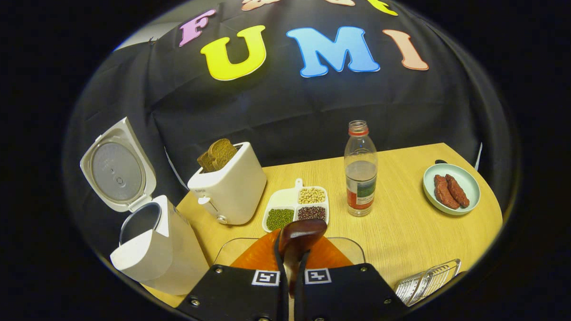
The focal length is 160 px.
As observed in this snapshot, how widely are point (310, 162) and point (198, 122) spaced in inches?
22.75

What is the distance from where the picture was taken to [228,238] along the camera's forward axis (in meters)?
0.322

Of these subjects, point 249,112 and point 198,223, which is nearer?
point 198,223

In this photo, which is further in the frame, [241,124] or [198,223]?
[241,124]

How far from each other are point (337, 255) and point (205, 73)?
0.814 m

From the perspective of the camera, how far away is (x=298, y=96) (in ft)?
1.834

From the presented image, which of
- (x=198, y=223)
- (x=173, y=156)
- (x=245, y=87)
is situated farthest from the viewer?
(x=173, y=156)

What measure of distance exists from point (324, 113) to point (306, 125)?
0.317ft

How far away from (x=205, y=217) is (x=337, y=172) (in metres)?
0.456

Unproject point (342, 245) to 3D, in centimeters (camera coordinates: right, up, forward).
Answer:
(10.8, -18.3, 23.3)

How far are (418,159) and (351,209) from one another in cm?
34.0

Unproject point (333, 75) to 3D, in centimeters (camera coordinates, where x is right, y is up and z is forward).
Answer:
(18.5, 38.2, 49.0)

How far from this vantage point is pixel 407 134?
523 mm

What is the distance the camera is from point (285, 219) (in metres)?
0.330

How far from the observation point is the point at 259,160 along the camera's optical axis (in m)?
0.725

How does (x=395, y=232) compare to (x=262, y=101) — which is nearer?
(x=395, y=232)

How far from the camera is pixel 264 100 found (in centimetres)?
58.6

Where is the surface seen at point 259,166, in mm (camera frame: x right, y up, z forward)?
(-80, -20, 472)

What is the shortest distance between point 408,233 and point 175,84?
1069mm

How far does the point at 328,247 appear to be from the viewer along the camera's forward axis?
9.6 cm

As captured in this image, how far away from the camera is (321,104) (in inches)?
21.96

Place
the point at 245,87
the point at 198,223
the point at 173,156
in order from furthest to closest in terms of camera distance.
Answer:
the point at 173,156, the point at 245,87, the point at 198,223

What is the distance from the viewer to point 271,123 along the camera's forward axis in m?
0.629
